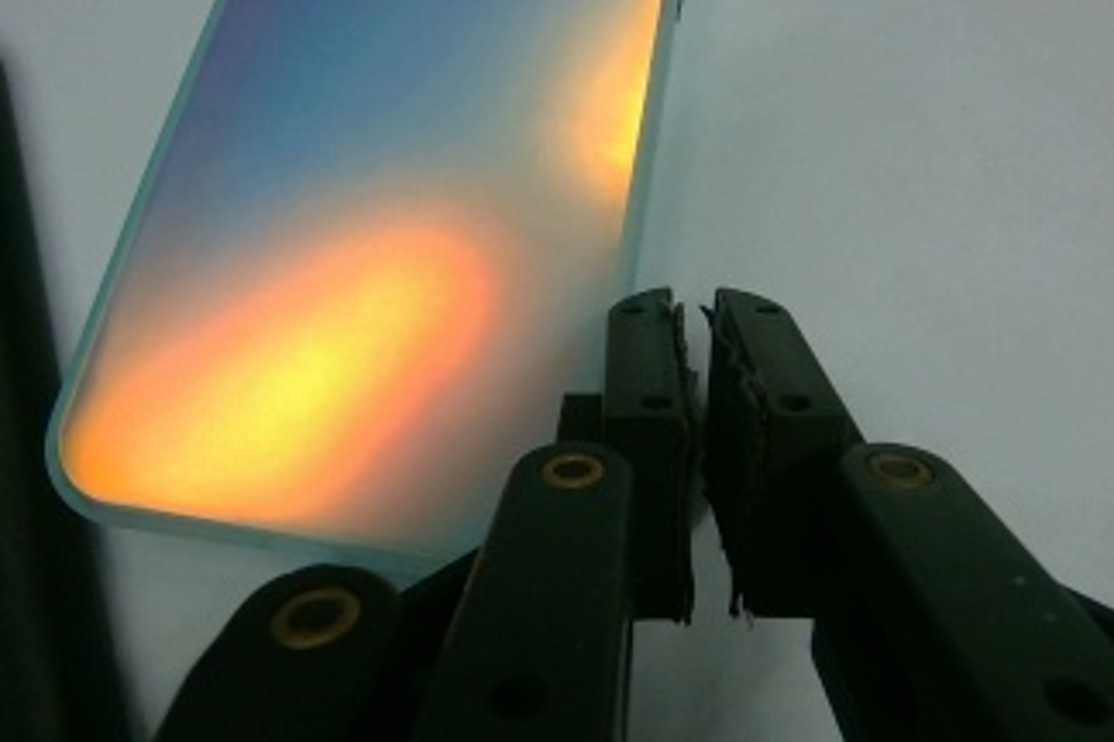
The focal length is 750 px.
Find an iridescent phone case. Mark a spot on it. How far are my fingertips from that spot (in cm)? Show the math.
Where the fingertips would meet: at (685, 379), depth ~ 11.4 cm
Iridescent phone case: at (366, 276), depth ~ 10.8 cm
Ahead = object depth - fingertip depth = 10.8 - 11.4 = -0.6 cm
Right of the fingertips ~ -4.7 cm
Down from the fingertips ~ -1.5 cm
Total distance = sqrt(ahead**2 + right**2 + down**2) = sqrt((-0.6)**2 + (-4.7)**2 + (-1.5)**2) = 5.0 cm
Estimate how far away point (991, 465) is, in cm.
11.0
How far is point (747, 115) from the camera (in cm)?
12.8
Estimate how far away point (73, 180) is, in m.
0.122
